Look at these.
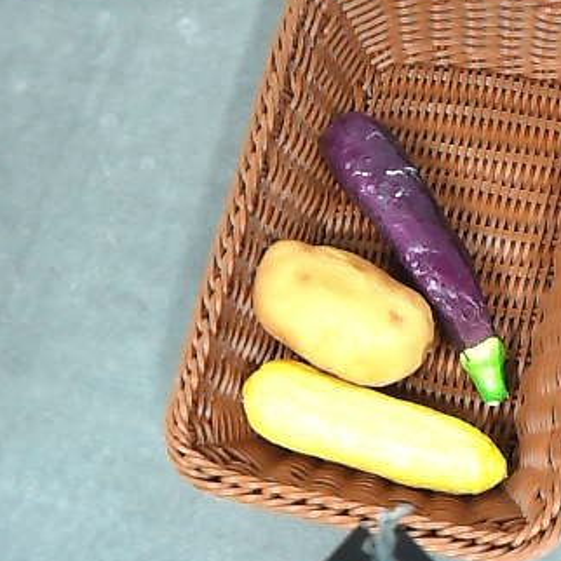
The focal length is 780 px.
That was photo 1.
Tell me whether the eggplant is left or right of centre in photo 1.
right

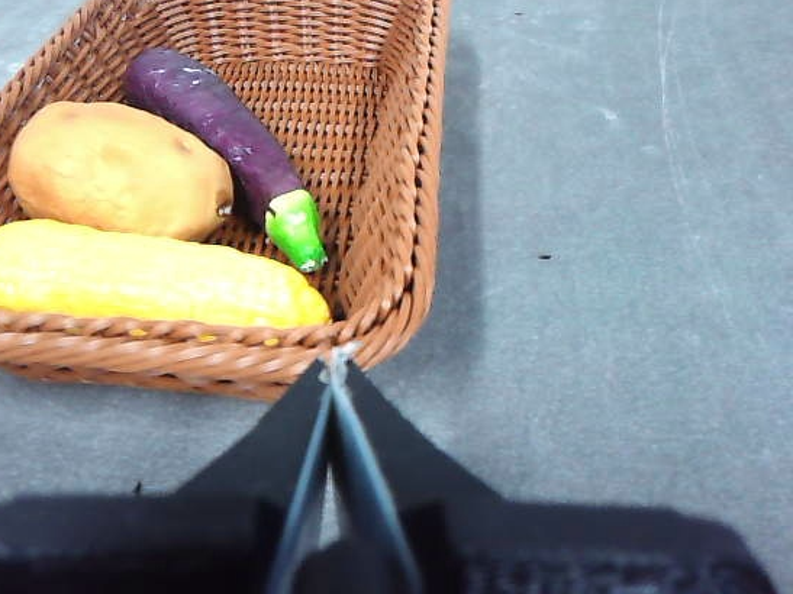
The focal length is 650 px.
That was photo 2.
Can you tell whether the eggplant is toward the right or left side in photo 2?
left

